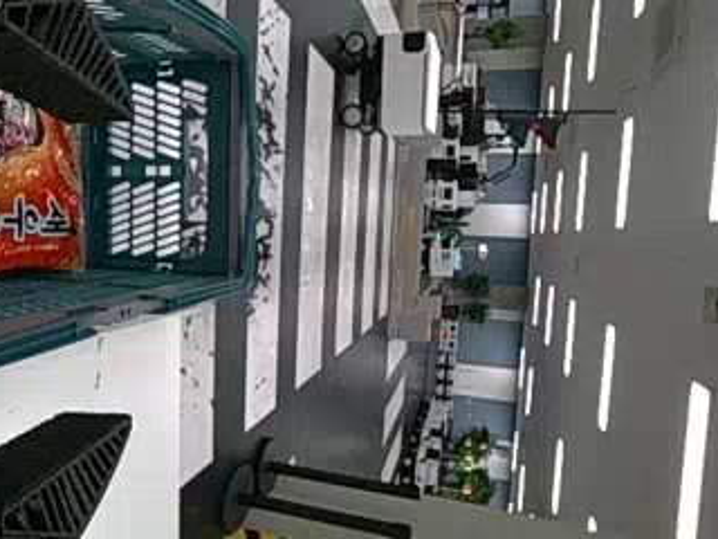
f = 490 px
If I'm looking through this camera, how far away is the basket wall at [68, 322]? 0.22 metres.
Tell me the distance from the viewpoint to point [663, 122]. 4.77 metres.
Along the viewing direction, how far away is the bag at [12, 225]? 0.30 metres.
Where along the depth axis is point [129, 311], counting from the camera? 0.27 metres.
